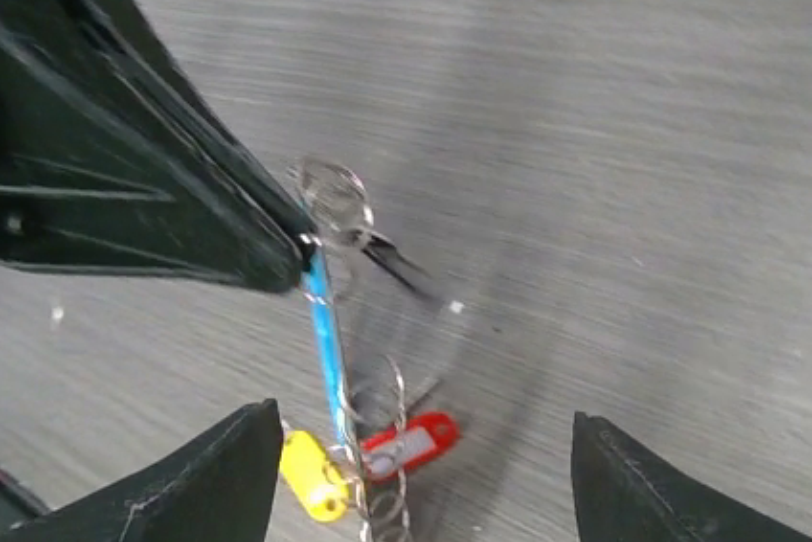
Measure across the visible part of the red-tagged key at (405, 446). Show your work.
Real span: about 4.2 cm
Edges: (366, 464), (455, 424)
Span in pixels = sqrt((455 - 366)^2 + (464 - 424)^2) = 98 px
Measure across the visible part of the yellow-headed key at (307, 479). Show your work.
Real span: about 2.3 cm
Edges: (293, 490), (332, 462)
Span in pixels = sqrt((332 - 293)^2 + (490 - 462)^2) = 48 px
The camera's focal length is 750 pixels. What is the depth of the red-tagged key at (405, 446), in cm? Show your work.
Distance = focal length * real span / span in pixels = 750 * 4.2 / 98 = 32.1 cm
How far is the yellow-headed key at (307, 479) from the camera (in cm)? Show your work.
Distance = focal length * real span / span in pixels = 750 * 2.3 / 48 = 35.9 cm
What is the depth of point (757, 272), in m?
0.280
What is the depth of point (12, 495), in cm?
44.4
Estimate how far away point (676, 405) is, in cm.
28.2
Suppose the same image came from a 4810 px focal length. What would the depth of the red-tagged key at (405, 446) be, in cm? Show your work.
Distance = focal length * real span / span in pixels = 4810 * 4.2 / 98 = 206.1 cm
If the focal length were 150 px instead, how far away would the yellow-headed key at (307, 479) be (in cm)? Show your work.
Distance = focal length * real span / span in pixels = 150 * 2.3 / 48 = 7.2 cm
